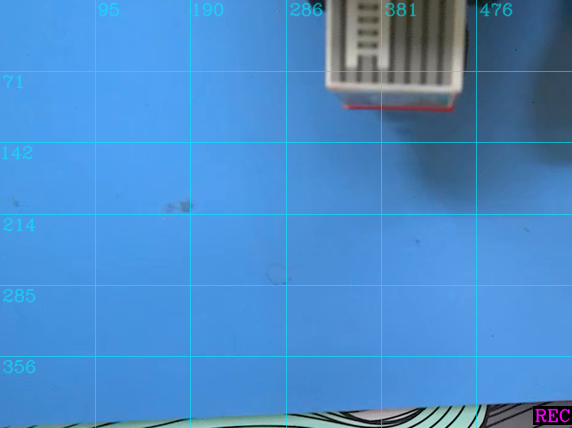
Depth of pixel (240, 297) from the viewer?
16 centimetres

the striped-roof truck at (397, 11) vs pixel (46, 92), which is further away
pixel (46, 92)

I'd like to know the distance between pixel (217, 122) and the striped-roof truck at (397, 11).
8 centimetres

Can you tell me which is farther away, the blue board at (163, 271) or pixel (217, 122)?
the blue board at (163, 271)

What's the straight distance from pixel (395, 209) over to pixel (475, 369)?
7 centimetres

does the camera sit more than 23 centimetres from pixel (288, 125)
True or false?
false

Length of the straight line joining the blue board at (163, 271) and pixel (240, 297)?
3 centimetres

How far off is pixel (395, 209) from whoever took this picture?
13 centimetres

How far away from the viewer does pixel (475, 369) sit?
15 centimetres

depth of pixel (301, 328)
16 centimetres

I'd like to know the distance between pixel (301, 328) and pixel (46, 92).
11 centimetres

